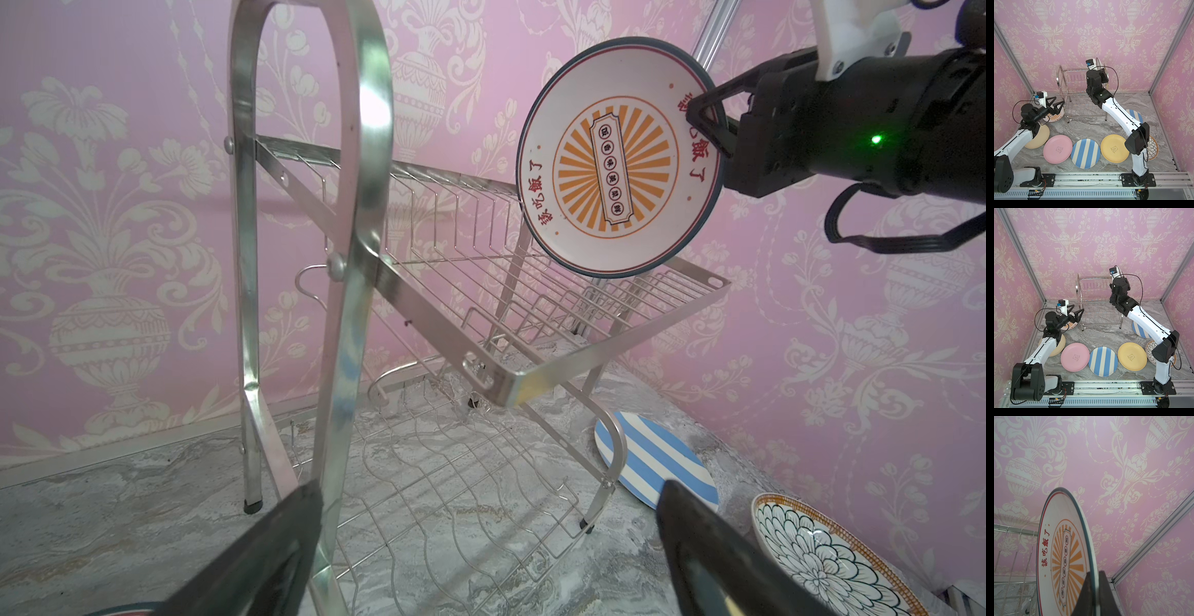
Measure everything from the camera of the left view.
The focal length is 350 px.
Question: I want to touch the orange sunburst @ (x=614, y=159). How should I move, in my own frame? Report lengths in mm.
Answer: right by 123, then up by 52, then forward by 302

